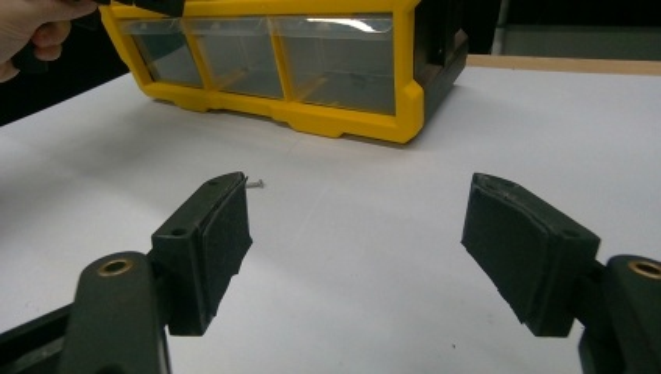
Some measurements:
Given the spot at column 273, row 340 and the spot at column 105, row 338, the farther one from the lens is the spot at column 273, row 340.
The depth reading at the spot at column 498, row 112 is 31.3 cm.
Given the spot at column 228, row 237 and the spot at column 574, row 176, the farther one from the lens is the spot at column 574, row 176.
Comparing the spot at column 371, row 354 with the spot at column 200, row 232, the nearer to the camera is the spot at column 200, row 232.
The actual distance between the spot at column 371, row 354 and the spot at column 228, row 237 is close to 10.8 cm.
